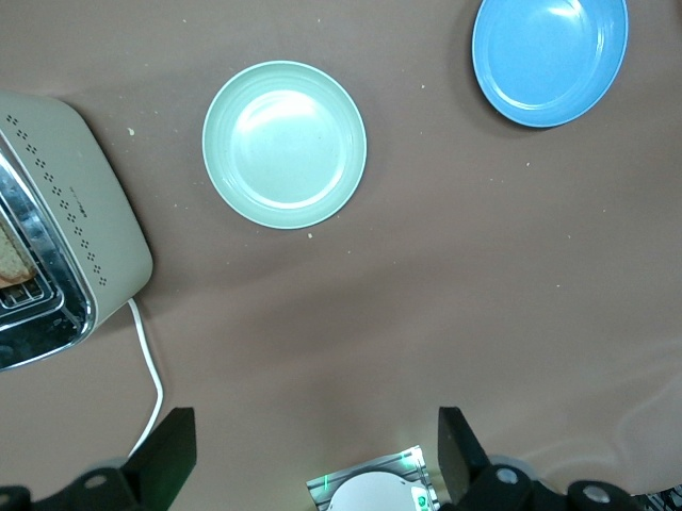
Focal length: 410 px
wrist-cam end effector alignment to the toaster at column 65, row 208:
25 cm left, then 9 cm up.
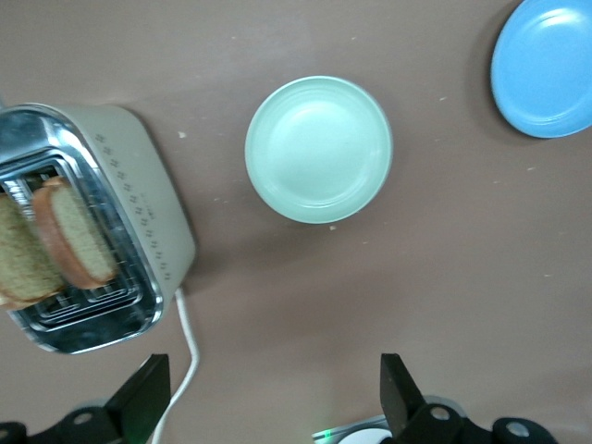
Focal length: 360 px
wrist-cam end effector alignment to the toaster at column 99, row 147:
18 cm left, then 12 cm up.
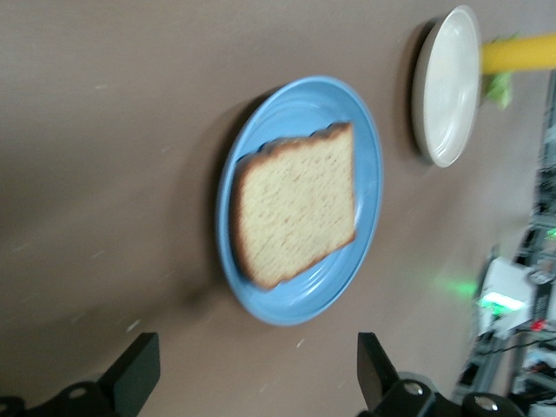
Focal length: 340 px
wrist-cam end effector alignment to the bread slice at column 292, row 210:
2 cm right, then 5 cm up.
